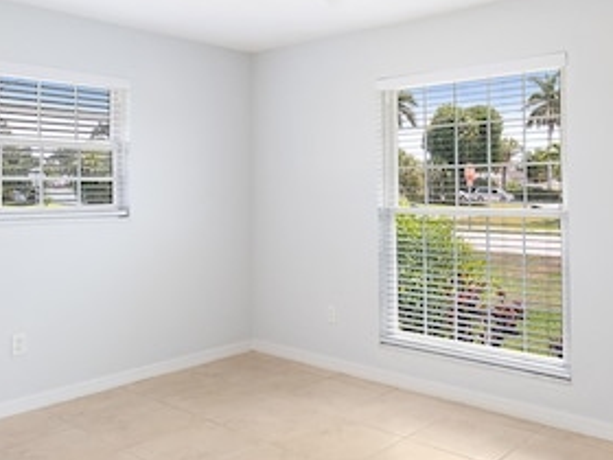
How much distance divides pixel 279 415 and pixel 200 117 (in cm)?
224

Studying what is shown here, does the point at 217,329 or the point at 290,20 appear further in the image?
the point at 217,329

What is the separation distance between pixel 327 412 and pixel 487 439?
3.08ft

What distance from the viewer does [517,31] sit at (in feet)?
11.1

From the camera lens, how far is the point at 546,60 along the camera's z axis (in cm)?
326

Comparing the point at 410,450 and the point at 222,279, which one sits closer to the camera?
the point at 410,450

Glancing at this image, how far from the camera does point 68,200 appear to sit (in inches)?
162

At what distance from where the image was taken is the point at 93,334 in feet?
13.8

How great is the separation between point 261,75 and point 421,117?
1.53 metres

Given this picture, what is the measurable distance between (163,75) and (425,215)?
210 cm

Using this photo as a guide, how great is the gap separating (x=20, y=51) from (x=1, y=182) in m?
0.78

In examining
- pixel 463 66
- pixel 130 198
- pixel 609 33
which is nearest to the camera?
pixel 609 33

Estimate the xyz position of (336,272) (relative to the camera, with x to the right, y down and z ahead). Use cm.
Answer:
(23, 29, 449)

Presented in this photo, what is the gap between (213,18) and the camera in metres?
3.95

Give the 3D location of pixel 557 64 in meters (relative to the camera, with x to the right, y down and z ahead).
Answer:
(1.39, -0.91, 3.23)

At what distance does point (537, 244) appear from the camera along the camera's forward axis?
3478 millimetres

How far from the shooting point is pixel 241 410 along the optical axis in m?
3.79

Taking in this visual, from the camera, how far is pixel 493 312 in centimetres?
372

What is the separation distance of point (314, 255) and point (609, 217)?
2168 millimetres

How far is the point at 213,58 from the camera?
4729mm

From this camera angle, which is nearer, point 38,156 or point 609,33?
point 609,33

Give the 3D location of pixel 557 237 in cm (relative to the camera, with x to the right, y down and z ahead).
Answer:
(143, 4, 339)

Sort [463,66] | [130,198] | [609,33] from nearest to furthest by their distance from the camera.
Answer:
[609,33] < [463,66] < [130,198]
